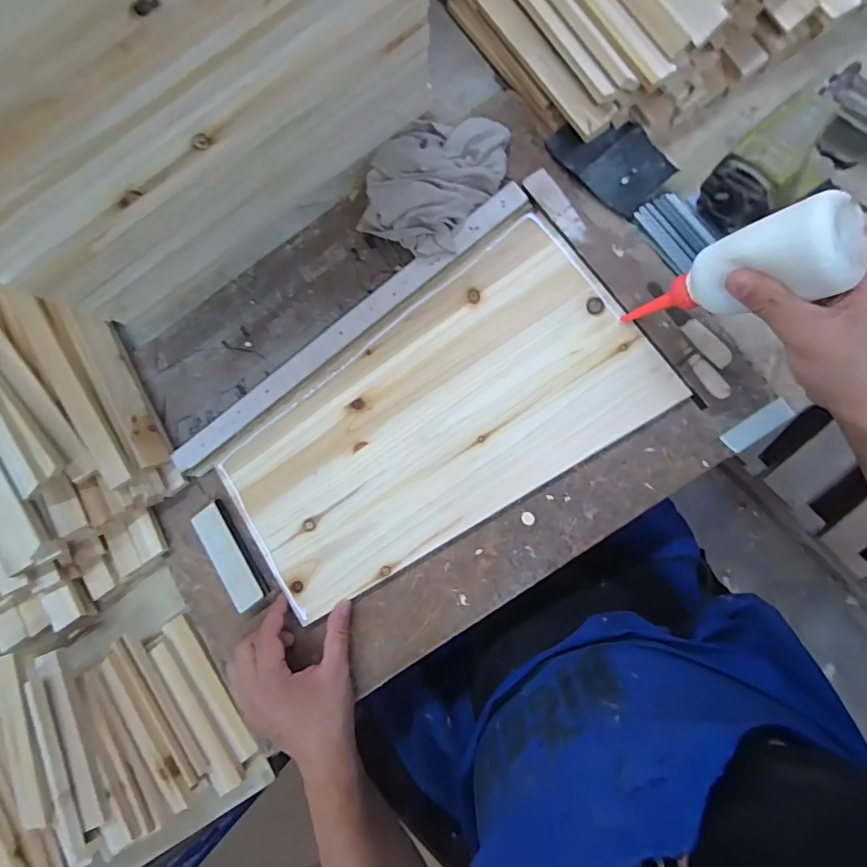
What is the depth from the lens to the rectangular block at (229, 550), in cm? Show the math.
Edge pixels: (202, 508), (256, 606)
True size parallel to the image plane ≈ 11.5 cm
Size in the image = √((256 - 202)² + (606 - 508)²) = 112 px
Focal length ≈ 460 px
Depth = focal length × true size / size in the image = 460 × 11.5 / 112 = 47.2 cm
